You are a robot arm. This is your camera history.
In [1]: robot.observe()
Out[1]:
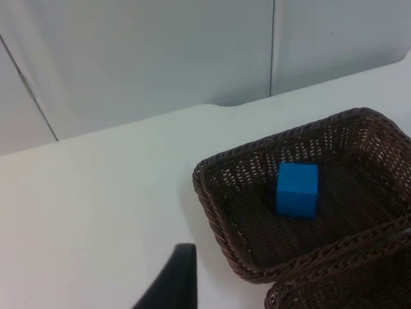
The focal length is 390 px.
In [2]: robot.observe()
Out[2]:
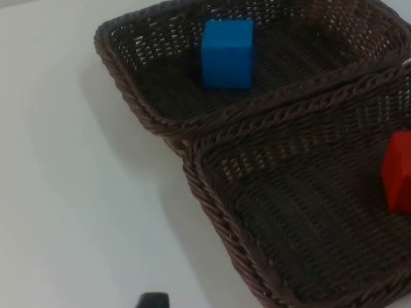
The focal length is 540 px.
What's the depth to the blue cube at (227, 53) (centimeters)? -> 53.9 centimetres.
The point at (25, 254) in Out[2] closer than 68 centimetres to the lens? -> Yes.
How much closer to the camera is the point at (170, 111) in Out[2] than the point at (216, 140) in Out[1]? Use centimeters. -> 10.3 centimetres.
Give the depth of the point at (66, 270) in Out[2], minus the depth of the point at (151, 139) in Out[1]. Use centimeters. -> -22.6 centimetres.
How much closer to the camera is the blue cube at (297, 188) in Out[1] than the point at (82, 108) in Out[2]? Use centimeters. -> 9.3 centimetres.
